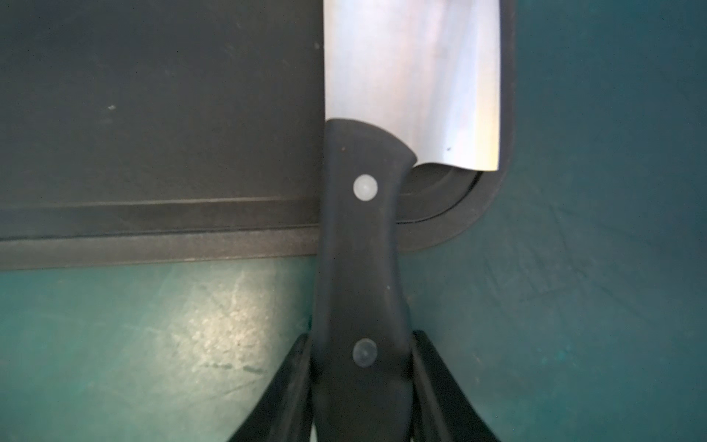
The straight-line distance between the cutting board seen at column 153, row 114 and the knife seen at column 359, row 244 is 3.4 in.
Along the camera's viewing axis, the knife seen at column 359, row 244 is 3.3 in out.
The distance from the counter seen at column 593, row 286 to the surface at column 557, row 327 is 0.9 in.
